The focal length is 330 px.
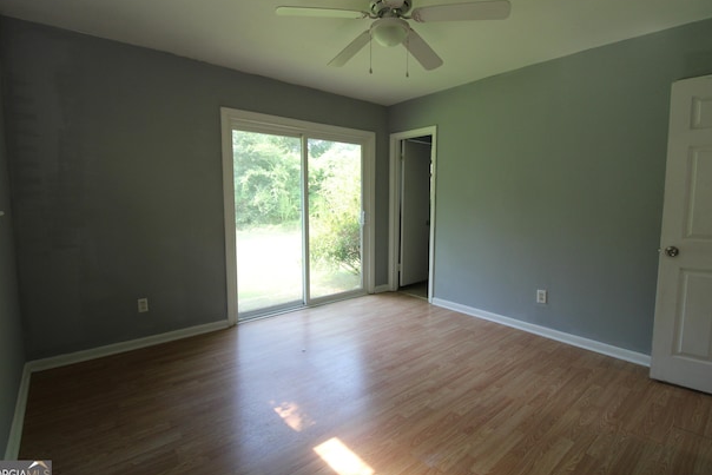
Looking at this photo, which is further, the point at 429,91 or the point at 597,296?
the point at 429,91

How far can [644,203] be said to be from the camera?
253cm

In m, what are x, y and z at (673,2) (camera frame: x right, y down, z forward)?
(1.96, -1.45, 2.06)

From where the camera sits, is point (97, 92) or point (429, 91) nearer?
point (97, 92)

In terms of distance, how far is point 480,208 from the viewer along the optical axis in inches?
139

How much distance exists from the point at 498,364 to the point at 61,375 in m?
3.22

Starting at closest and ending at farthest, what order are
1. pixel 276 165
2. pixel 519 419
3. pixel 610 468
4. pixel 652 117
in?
pixel 610 468
pixel 519 419
pixel 652 117
pixel 276 165

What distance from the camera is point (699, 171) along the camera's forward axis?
216 centimetres

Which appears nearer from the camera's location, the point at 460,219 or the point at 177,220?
the point at 177,220

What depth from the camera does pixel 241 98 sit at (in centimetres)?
320

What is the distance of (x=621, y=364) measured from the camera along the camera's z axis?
260cm

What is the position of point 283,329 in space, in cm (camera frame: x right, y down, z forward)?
(-71, 90, 328)

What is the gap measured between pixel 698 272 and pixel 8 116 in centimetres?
472

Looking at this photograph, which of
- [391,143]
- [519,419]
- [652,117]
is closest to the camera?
[519,419]

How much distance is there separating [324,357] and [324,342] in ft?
0.93

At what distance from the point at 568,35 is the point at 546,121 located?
704 mm

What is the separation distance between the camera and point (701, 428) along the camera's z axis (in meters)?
1.88

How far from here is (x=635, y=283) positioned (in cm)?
261

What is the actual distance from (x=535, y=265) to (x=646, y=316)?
0.86 metres

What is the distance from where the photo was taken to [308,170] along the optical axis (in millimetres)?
3759

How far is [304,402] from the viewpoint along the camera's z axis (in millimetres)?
2111

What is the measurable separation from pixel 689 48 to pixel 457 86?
1.79m

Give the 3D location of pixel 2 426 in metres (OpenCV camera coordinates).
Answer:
(-1.63, 0.87, 1.54)
